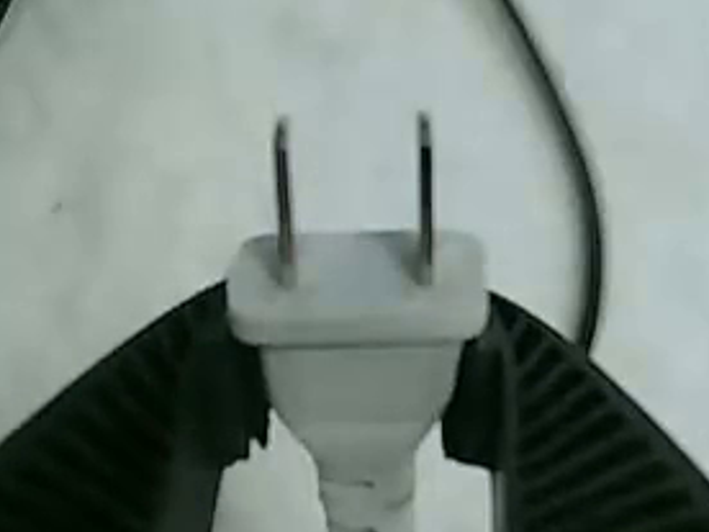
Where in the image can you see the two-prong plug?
[355, 289]

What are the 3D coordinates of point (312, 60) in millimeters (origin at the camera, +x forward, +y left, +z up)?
(231, 9, 41)

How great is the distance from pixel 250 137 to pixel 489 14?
0.055m

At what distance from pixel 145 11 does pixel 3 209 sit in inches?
2.11

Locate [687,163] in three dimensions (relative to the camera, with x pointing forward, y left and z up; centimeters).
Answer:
(22.6, -6.6, 2.0)

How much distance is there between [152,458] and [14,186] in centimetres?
15.5

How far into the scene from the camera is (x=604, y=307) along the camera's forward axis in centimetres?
23.6

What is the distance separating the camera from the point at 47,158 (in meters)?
0.246

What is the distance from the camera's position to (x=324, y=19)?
0.751 ft

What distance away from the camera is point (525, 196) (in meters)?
0.232

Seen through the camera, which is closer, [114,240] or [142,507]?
[142,507]

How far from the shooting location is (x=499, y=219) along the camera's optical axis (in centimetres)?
23.4

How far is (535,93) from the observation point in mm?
226

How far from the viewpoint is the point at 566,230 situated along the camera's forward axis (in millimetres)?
233

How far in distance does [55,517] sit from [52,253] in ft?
0.521

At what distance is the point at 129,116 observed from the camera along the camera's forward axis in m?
0.240

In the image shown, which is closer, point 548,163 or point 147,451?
point 147,451

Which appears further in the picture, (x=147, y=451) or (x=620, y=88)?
(x=620, y=88)
